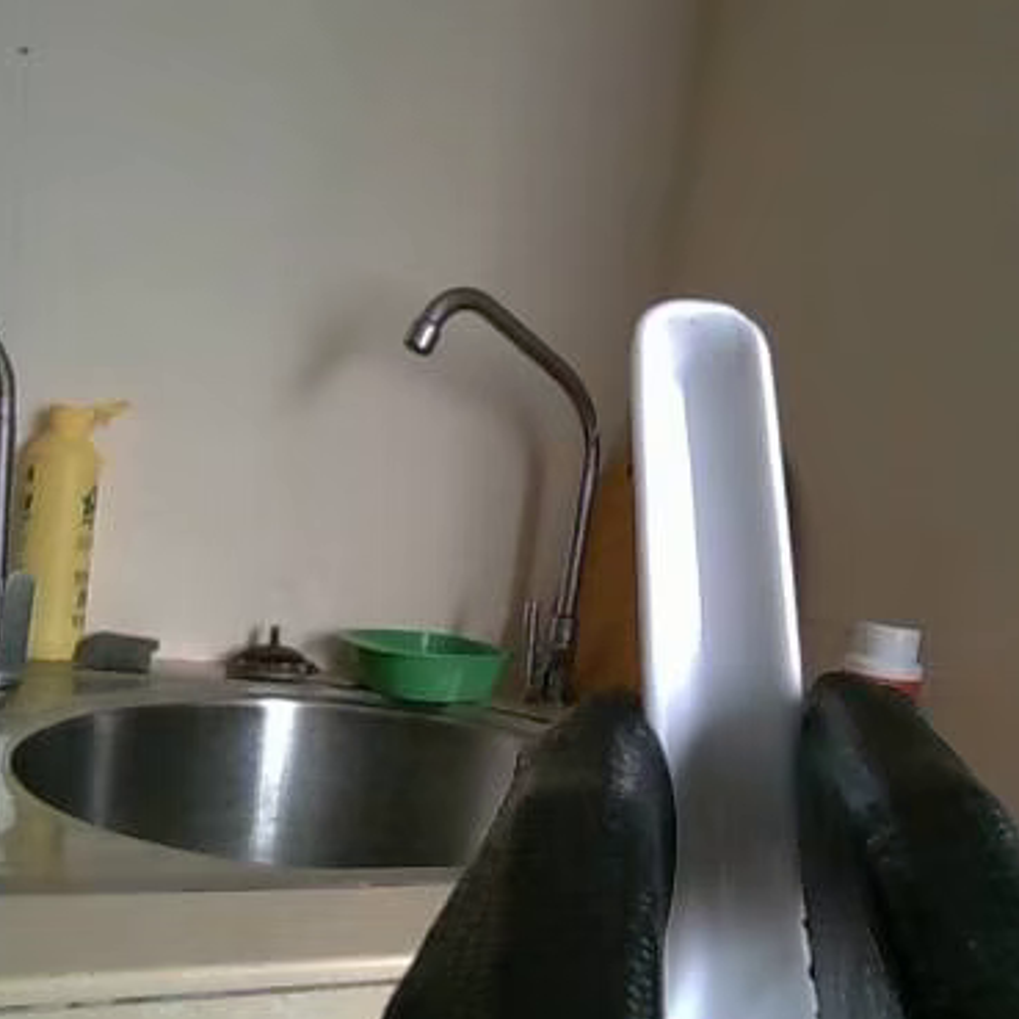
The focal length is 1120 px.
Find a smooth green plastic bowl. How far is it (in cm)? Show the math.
Position in the image: (407, 664)
Endpoints: (354, 666), (503, 666)
Span in the image = 503 - 354 = 149 px
Real span ≈ 12.0 cm
Depth = focal length * real span / span in the image = 1120 * 12.0 / 149 = 90.2 cm
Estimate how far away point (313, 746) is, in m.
0.85
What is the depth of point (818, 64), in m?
0.86
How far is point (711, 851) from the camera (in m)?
0.10
